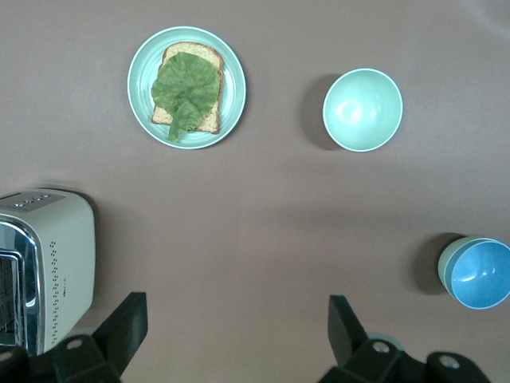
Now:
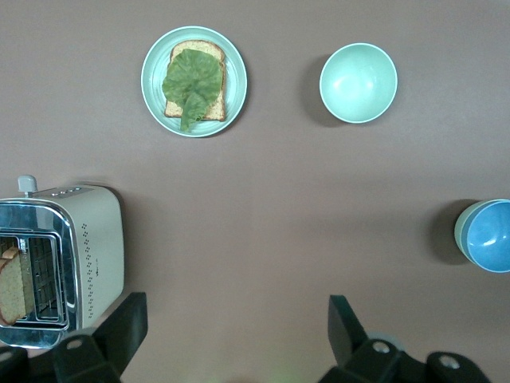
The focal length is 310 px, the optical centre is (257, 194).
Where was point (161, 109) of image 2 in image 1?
[148, 114]
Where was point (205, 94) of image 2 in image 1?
[199, 104]
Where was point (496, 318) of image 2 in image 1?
[465, 348]
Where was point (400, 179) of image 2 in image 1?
[392, 209]
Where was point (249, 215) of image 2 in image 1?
[234, 234]
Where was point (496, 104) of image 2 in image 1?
[491, 143]
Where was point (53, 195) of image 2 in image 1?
[17, 206]
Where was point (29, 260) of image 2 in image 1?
out of view
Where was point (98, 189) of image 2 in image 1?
[69, 197]
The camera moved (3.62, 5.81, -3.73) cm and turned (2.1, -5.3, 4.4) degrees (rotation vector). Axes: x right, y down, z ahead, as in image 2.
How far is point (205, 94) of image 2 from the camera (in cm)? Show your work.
Same point in image 1: (199, 104)
Lens distortion: small
Corrected for the turn = (199, 104) rotated by (-2.1, 5.3, -4.4) degrees = (223, 121)
Disparity in y = 121 - 94 = 27 px
Pixels from centre = 121 - 194 = -73 px
Depth = (focal length * move down - pixels from centre * move ahead) / disparity = (310 * 5.81 - (-73) * (-3.73)) / 27 = (1801.1 - 272.29) / 27 = 1528.81 / 27 = 56.6 cm
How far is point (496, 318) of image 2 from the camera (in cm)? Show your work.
Same point in image 1: (465, 348)
Lens distortion: small
Corrected for the turn = (465, 348) rotated by (-2.1, 5.3, -4.4) degrees = (527, 355)
Disparity in y = 355 - 318 = 37 px
Pixels from centre = 355 - 194 = 161 px
Depth = (focal length * move down - pixels from centre * move ahead) / disparity = (310 * 5.81 - 161 * (-3.73)) / 37 = (1801.1 - (-600.53)) / 37 = 2401.63 / 37 = 64.9 cm
